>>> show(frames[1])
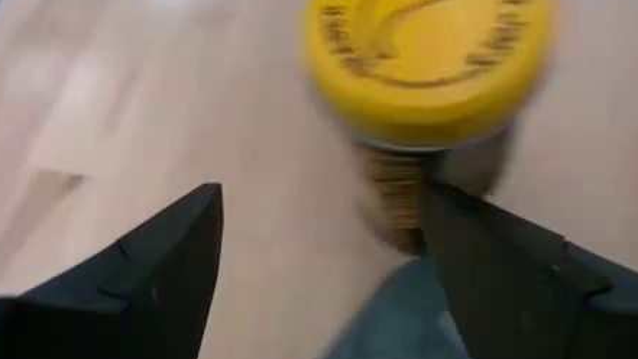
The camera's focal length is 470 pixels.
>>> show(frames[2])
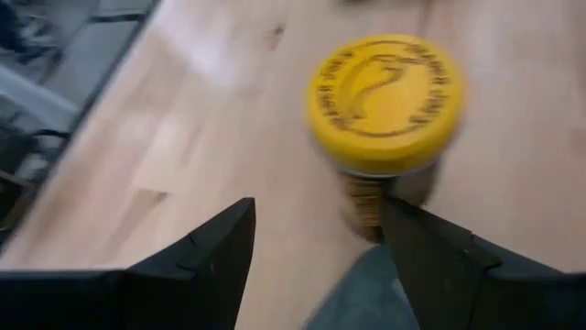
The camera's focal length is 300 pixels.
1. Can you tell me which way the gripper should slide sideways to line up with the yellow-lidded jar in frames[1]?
right
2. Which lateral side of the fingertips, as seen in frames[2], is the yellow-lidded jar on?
right
